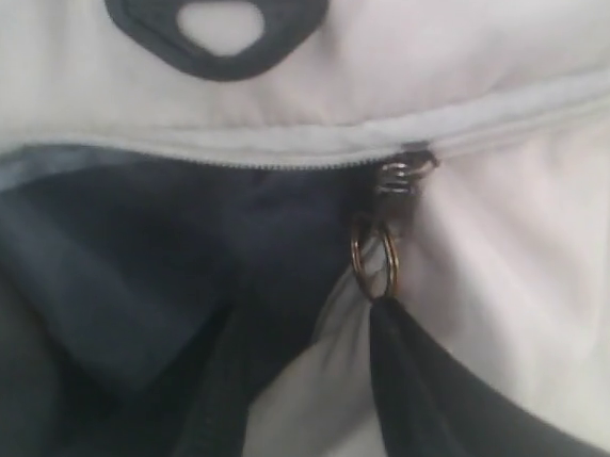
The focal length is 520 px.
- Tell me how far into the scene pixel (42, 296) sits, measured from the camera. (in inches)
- About 6in.
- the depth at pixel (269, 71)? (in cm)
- Approximately 13cm.
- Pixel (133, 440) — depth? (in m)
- It's 0.07m away.
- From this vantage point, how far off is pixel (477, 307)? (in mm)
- Roughly 122mm.
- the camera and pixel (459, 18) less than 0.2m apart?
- yes
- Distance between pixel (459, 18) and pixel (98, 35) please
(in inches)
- The distance is about 3in.
